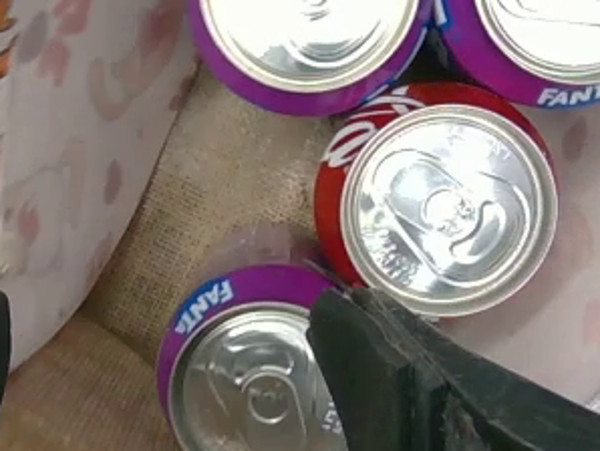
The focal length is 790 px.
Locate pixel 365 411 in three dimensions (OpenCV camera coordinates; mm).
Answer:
(11, 31, 133)

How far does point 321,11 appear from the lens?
195mm

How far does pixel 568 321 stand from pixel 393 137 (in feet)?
0.279

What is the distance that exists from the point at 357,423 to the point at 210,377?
7.7 cm

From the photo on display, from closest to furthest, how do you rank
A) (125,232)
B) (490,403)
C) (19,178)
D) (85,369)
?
(490,403) → (19,178) → (85,369) → (125,232)

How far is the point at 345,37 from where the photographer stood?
197mm

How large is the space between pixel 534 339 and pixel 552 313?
0.033 ft

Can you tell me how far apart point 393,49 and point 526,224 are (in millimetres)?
55

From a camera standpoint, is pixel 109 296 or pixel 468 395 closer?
pixel 468 395

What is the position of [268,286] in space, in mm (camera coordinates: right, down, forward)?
(-9, 16, 209)

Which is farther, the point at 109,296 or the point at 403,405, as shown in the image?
the point at 109,296

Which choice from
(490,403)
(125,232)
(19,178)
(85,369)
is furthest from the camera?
(125,232)

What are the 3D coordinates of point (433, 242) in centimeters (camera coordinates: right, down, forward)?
(3.3, 0.4, 20.4)

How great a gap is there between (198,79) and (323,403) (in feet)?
0.489

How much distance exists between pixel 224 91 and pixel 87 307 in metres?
0.102

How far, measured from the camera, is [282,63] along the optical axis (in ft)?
0.649

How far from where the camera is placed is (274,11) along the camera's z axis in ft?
0.642

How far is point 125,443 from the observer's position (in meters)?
0.211

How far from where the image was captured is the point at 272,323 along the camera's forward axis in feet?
0.676

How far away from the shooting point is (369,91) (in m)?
0.209

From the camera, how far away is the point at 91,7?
216 millimetres

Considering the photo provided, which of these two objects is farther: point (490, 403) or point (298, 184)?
point (298, 184)

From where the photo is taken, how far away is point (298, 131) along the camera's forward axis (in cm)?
31.0
